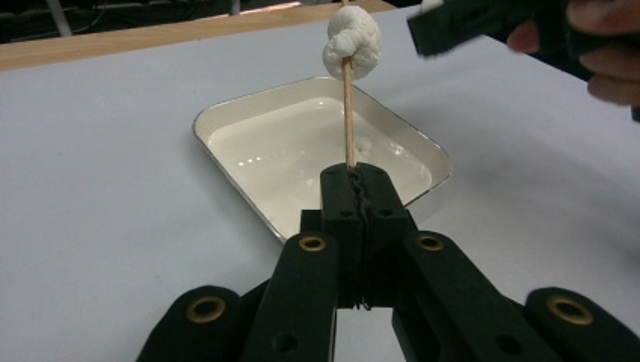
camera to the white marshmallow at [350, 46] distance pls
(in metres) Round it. 0.16 m.
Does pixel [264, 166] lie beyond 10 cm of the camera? Yes.
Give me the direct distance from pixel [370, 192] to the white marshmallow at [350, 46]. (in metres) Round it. 0.10 m.
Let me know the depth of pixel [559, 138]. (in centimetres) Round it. 32 cm.
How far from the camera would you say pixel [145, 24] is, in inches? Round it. 65 in.
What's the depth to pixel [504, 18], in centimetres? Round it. 16 cm.
